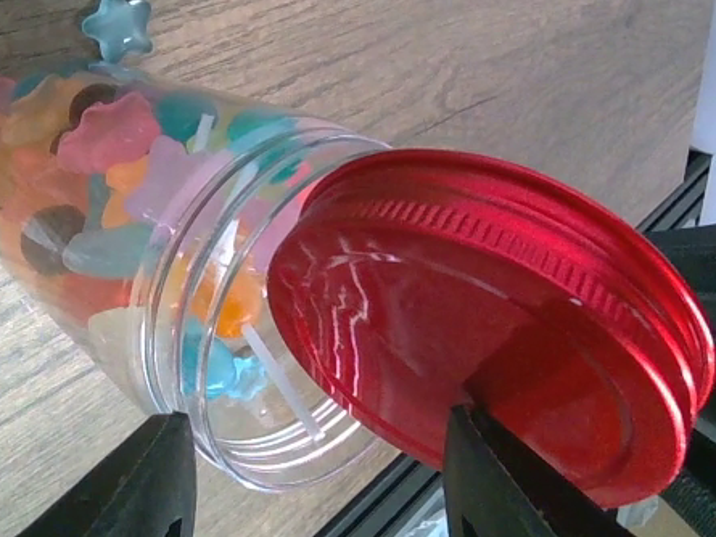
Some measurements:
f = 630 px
Question: How wide is the red lid where the fingers would close on it? Measure in inches.
Answer: The red lid: about 2.2 in.

Question: How far does the jar at <137, 196> sit from the red lid at <441, 280>? Measure in inches.
Answer: Just about 2.6 in.

Question: How far into the scene is the red lid, counting from the camera? Measure in inches.
Answer: I'd say 3.1 in.

Question: what depth is the jar at <137, 196> at
Measure in inches.
Answer: I'd say 4.7 in.

